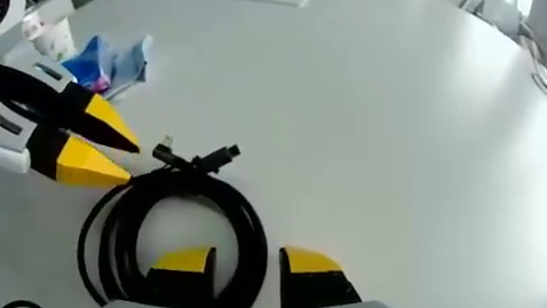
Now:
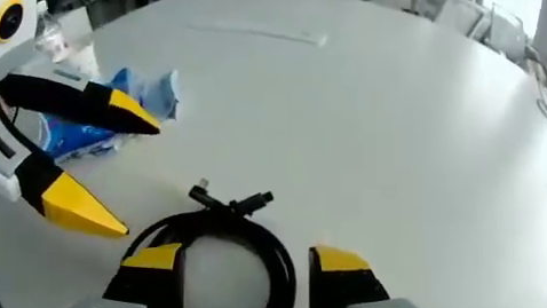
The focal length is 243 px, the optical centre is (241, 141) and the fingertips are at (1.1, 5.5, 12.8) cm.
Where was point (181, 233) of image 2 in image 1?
[142, 196]
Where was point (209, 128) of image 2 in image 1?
[179, 88]
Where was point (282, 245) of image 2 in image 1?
[248, 202]
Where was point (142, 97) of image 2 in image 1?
[114, 66]
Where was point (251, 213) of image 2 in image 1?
[216, 170]
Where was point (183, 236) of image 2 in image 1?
[144, 200]
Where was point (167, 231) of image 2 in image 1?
[128, 192]
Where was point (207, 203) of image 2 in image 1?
[169, 160]
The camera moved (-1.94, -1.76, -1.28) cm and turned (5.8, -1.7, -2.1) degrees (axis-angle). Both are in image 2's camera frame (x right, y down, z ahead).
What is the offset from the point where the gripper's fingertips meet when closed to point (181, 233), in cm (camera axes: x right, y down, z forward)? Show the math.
Match in image 1: (142, 196)
Lens distortion: too large to triangulate
Estimated depth ~ 15.9 cm
Right of the camera ~ -4.3 cm
Down from the camera ~ 6.5 cm
From the fingertips = (right, down, depth) - fingertips = (-4.3, 6.5, 15.9) - (1.1, 5.5, 12.8) = (-5.4, 1.0, 3.1) cm
Between the fingers? no
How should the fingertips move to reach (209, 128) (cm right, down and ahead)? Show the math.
Match in image 1: (179, 88)
Lens distortion: too large to triangulate
Estimated depth ~ 24.8 cm
Right of the camera = (x - centre x) * depth / focal length = (209 - 241) * 24.8 / 243 = -3.3 cm
Down from the camera = (y - centre y) * depth / focal length = (128 - 141) * 24.8 / 243 = -1.3 cm
From the fingertips = (right, down, depth) - fingertips = (-3.3, -1.3, 24.8) - (1.1, 5.5, 12.8) = (-4.4, -6.8, 12.0) cm
Between the fingers? no
